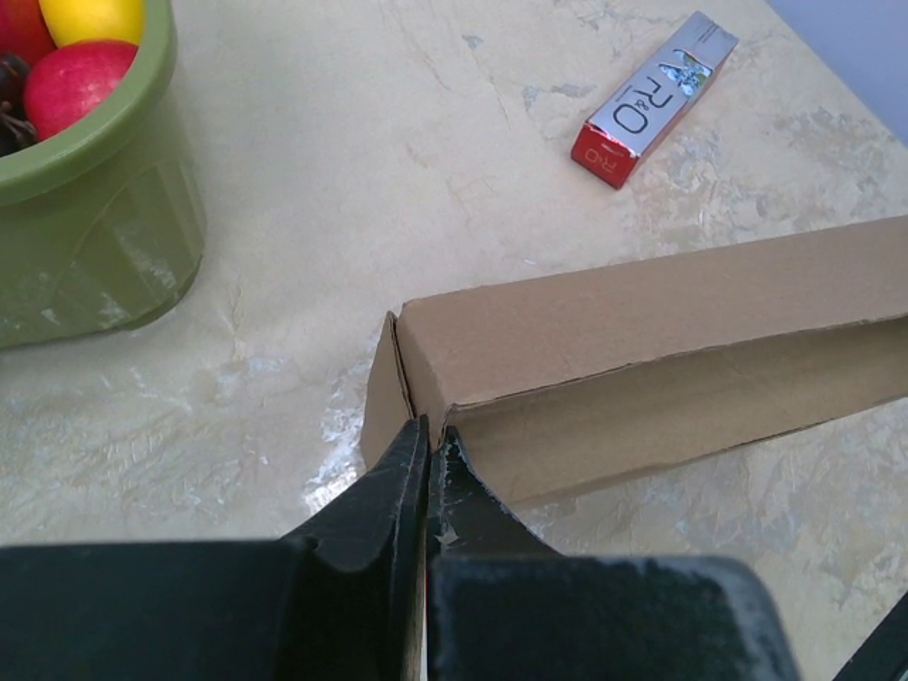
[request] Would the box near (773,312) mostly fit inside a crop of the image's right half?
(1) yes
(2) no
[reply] (1) yes
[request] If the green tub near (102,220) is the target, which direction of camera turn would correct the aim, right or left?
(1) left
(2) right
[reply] (1) left
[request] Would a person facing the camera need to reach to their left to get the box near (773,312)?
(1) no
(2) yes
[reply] (2) yes
